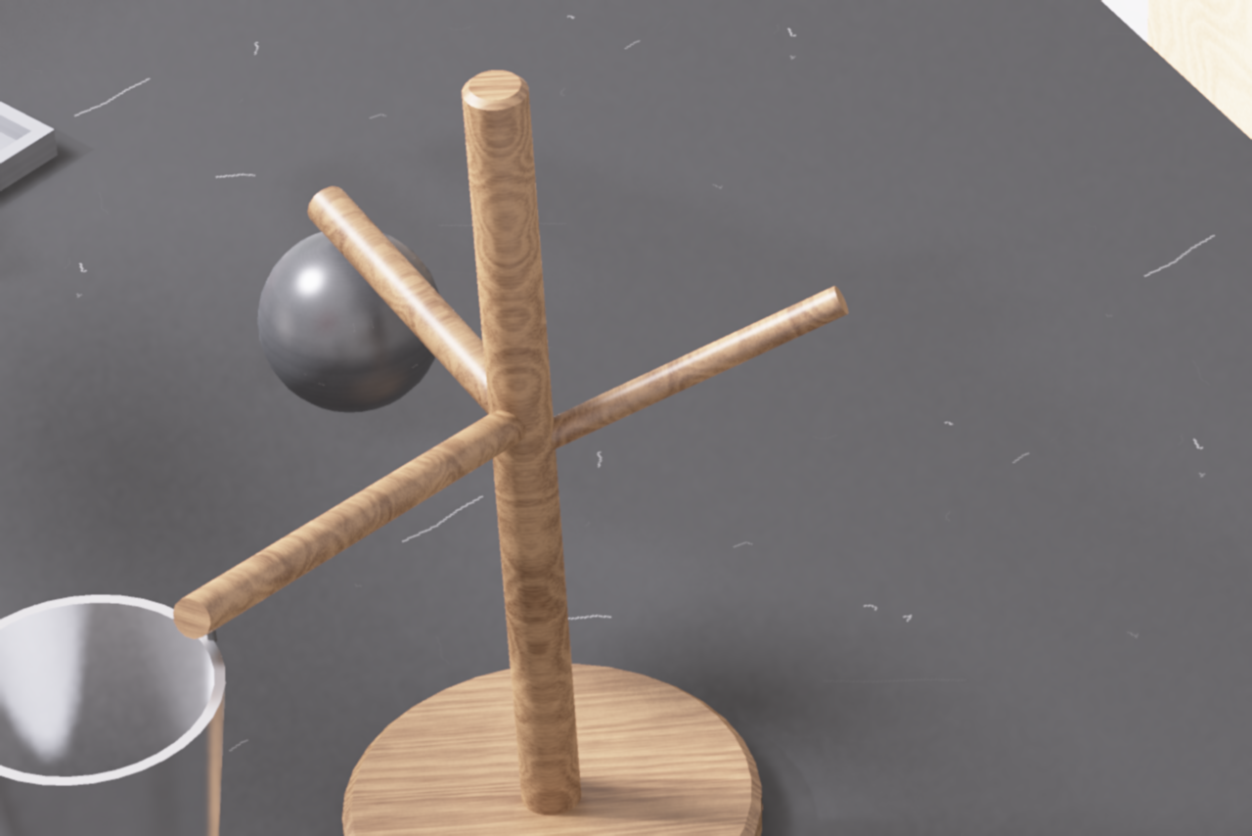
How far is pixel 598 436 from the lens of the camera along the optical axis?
1804 mm

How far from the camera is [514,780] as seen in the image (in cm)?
164.9

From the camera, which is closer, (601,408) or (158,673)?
(158,673)

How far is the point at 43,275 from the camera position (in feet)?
6.209

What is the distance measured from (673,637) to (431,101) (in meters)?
0.321

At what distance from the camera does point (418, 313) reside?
62.03 inches

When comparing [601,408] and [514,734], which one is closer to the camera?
[601,408]

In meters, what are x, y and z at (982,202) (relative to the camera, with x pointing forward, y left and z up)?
(1.899, -0.127, 0.077)

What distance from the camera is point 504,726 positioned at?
1.669 m

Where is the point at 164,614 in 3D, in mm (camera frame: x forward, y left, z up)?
(1412, 122, -52)

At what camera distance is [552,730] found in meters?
1.614

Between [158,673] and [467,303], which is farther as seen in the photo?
[467,303]

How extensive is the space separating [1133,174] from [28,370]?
399 millimetres

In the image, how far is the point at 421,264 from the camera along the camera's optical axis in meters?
1.626

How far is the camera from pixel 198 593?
1392mm

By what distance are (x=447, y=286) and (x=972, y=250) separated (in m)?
0.185

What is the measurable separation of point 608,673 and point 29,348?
286mm
